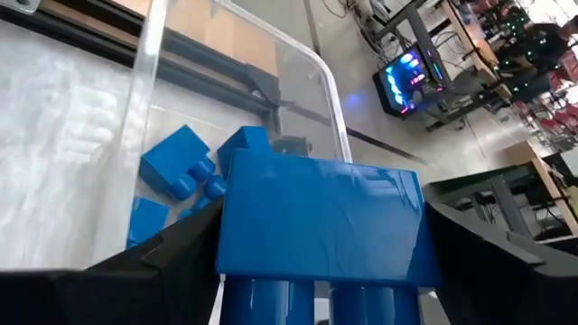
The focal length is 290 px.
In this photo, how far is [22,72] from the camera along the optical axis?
10.61 inches

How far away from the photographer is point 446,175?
308.6cm

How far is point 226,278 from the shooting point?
0.079 m

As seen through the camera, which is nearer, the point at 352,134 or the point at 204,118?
the point at 204,118

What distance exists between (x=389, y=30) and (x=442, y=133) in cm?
139.4

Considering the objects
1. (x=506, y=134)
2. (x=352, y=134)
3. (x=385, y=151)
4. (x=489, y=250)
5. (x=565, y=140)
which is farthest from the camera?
(x=506, y=134)

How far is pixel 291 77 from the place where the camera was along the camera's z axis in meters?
0.378

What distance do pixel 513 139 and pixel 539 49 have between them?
1.180 m

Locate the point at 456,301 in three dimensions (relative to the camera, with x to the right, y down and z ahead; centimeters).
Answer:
(4.5, 3.7, 7.7)

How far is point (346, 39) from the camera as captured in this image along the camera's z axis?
2944 mm

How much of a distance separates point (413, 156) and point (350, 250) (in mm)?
2965

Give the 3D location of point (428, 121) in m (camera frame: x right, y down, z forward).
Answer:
(1.604, -0.475, 3.316)

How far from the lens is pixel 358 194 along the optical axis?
0.090 m

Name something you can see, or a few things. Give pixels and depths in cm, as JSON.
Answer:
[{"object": "block", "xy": [237, 225], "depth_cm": 8.0}]

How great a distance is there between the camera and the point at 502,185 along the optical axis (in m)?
2.406

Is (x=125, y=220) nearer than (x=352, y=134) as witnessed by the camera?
Yes

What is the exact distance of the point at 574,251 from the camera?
1.581 meters

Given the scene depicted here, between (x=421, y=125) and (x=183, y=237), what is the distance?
3.514 m
